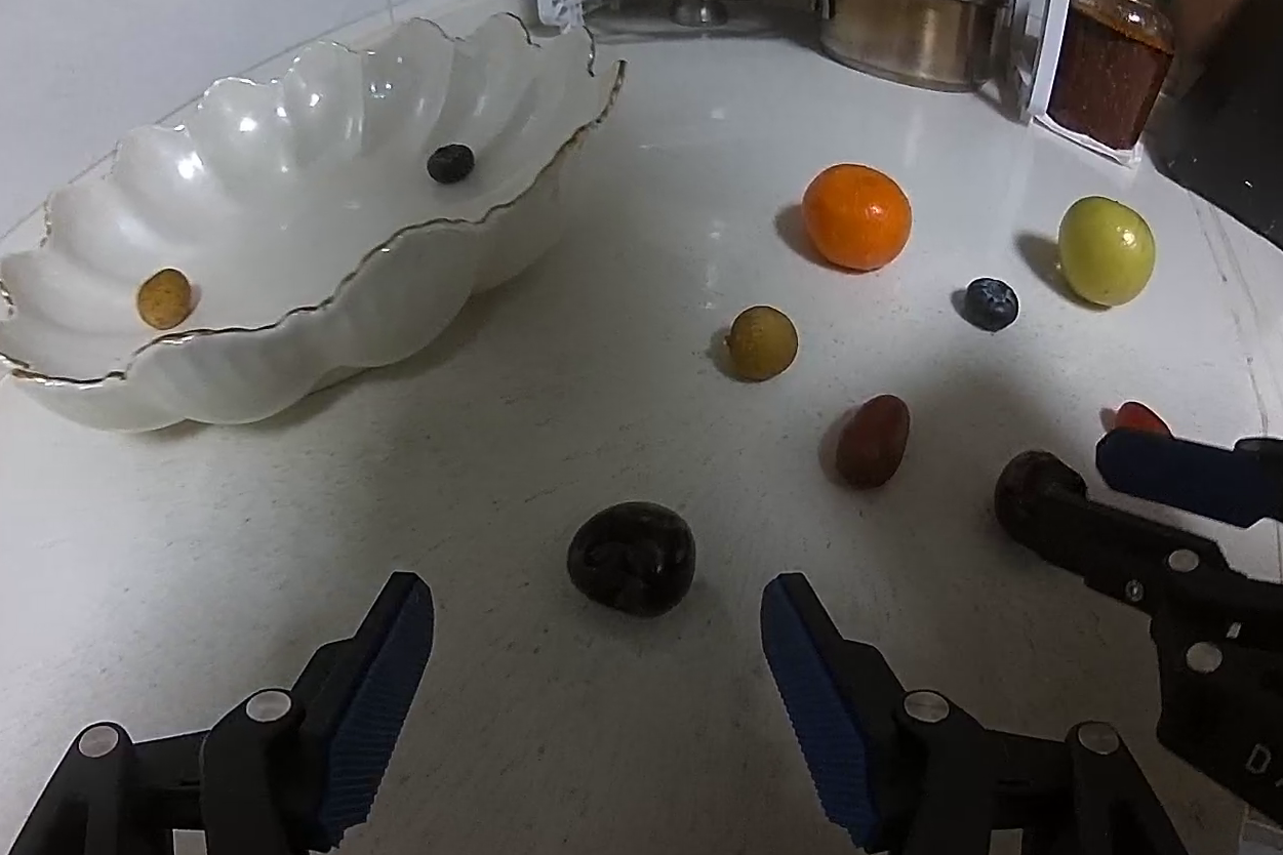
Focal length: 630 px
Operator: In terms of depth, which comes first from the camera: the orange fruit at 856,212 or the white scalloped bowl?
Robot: The orange fruit is closer.
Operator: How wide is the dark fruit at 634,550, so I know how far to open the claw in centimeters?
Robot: Roughly 2.8 cm.
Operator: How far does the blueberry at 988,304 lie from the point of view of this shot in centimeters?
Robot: Somewhere near 19.7 cm.
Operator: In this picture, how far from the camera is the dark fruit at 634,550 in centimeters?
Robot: Roughly 13.7 cm from the viewpoint.
